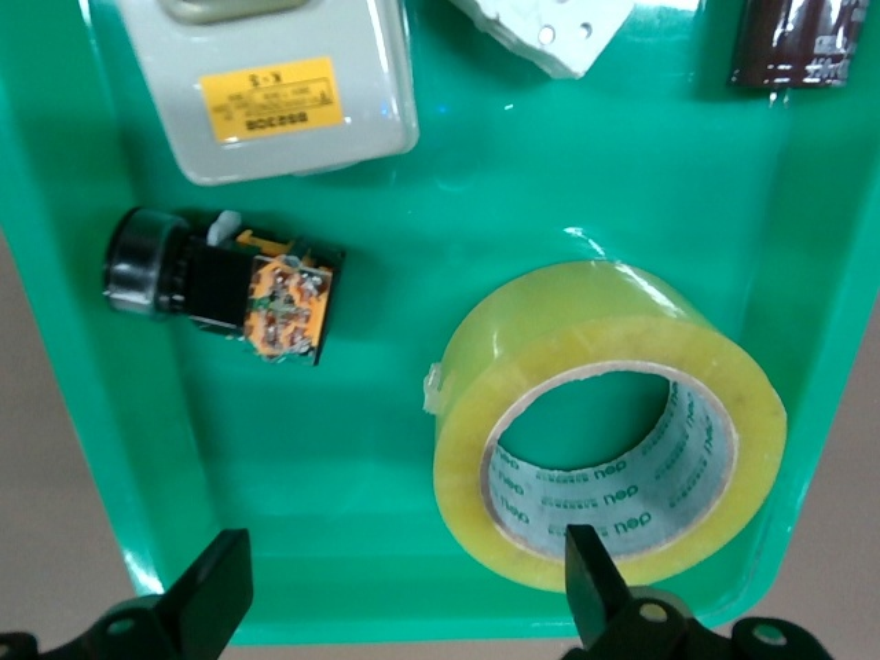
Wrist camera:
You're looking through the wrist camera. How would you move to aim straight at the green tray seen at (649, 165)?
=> 0.078 m to the right and 0.117 m up
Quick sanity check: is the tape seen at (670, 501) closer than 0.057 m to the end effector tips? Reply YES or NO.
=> NO
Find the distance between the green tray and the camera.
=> 0.174 m
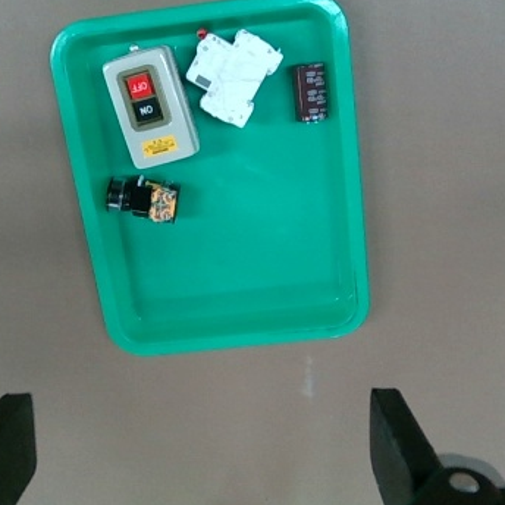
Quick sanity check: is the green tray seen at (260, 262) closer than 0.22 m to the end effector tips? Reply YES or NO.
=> NO
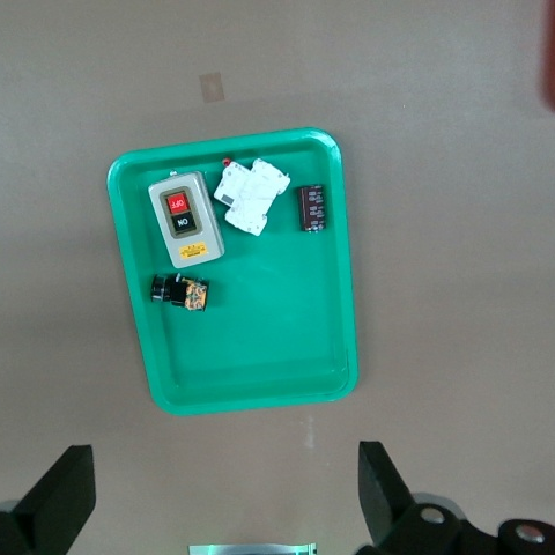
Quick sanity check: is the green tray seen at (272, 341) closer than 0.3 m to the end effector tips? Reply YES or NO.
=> NO
